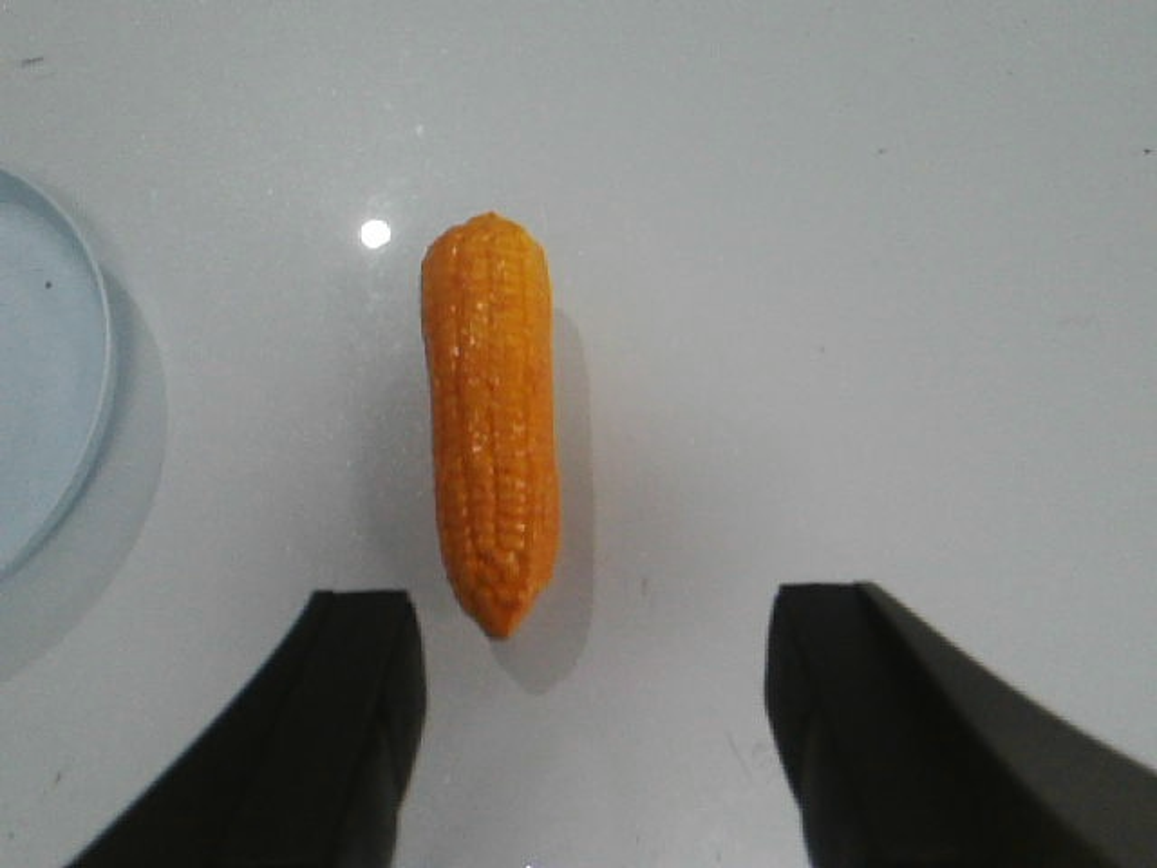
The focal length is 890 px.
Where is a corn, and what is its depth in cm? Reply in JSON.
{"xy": [483, 272], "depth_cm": 28.8}
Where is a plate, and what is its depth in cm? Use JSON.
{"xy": [58, 353], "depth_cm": 33.3}
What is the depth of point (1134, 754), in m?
0.278
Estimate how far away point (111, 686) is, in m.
0.297
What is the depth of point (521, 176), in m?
0.349
